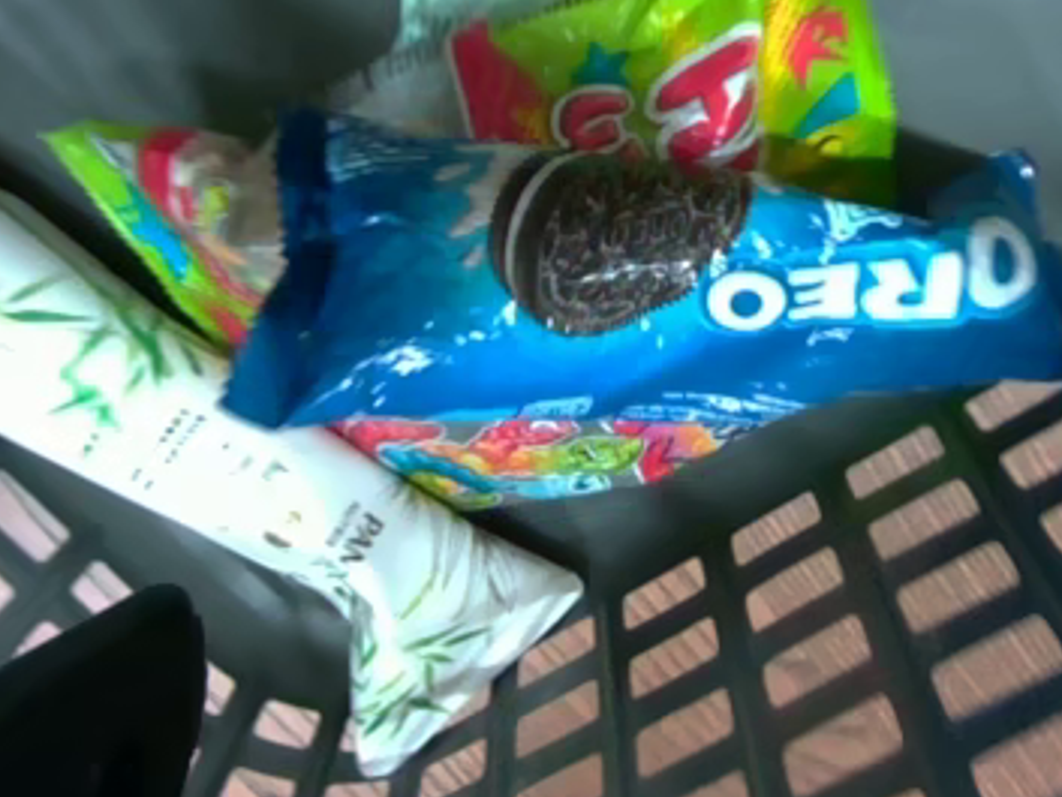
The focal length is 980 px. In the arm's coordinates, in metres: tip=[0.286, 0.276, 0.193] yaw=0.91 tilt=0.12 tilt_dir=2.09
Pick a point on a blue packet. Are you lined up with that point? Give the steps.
Blue packet: pixel (518, 284)
Going straight down, the gripper lands at: (640, 327)
Gap right in the image ≈ -0.021 m
Gap up in the image ≈ 0.009 m
Image right, in the arm's axes = (cos(yaw), sin(yaw)) = (cos(0.91), sin(0.91)) = (0.614, 0.790)
Image up, in the arm's axes = (-sin(yaw), cos(yaw)) = (-0.790, 0.614)
Move = gap right * image right + gap up * image up = -0.021 * (0.614, 0.790) + 0.009 * (-0.790, 0.614) = (-0.020, -0.011) m
New position = tip + move = (0.286, 0.276) + (-0.020, -0.011) = (0.266, 0.265) m
Length of the move = sqrt((-0.020)^2 + (-0.011)^2) = 0.023 m
Lined up (within 0.02 m)? 0.023 >= 0.02, so no
